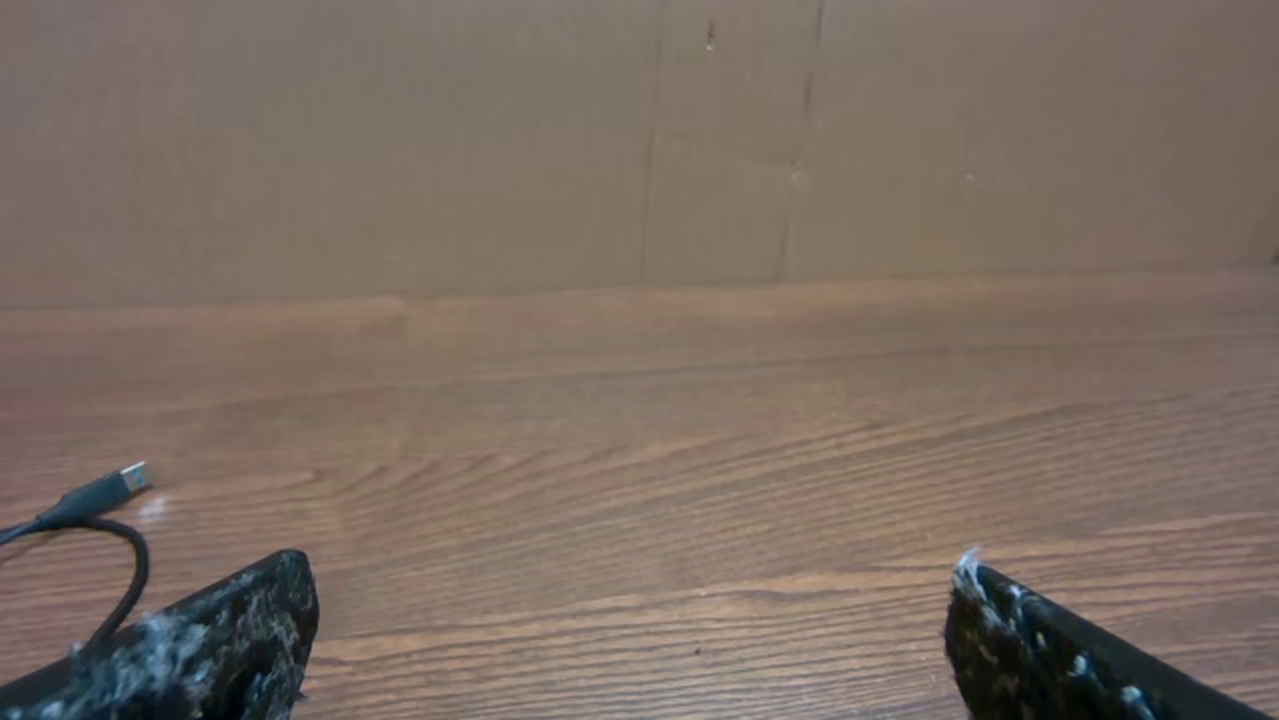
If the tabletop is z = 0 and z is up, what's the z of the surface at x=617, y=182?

Approximately 10.1 cm

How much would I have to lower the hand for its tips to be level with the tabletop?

Approximately 17.3 cm

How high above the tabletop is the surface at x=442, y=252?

Approximately 4.0 cm

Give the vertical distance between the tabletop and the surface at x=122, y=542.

Approximately 0.0 cm

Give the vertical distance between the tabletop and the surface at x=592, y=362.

Approximately 0.0 cm

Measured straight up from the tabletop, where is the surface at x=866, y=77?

Approximately 19.7 cm

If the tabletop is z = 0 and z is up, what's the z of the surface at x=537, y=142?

Approximately 13.6 cm

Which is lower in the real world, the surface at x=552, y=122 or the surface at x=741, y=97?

The surface at x=552, y=122

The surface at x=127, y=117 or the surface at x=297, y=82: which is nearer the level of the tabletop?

The surface at x=127, y=117

